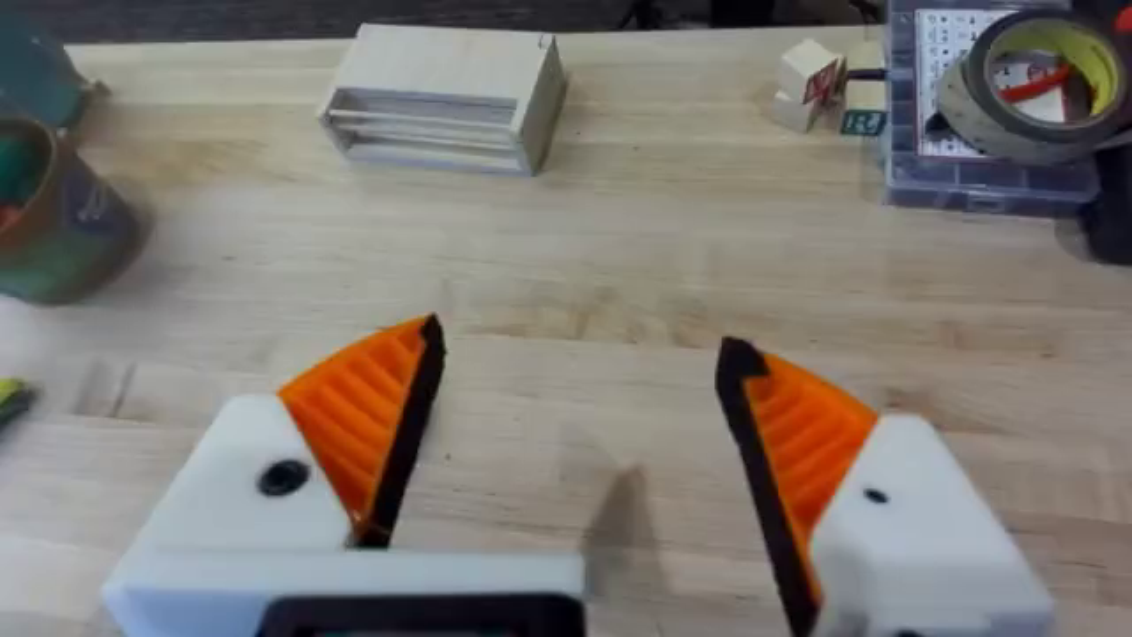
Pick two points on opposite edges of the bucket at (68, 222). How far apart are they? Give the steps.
Actual size: about 12.8 cm
Edges: (70, 149), (70, 299)
Apparent size = 299 - 149 = 150 px
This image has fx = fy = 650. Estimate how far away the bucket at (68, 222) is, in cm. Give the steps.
Distance from the camera = focal length * actual size / apparent size = 650 * 12.8 / 150 = 55.5 cm
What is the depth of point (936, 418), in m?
0.412
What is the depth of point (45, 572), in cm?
45.6
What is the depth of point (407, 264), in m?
0.525
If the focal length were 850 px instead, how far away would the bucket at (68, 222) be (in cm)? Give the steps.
Distance from the camera = focal length * actual size / apparent size = 850 * 12.8 / 150 = 72.5 cm
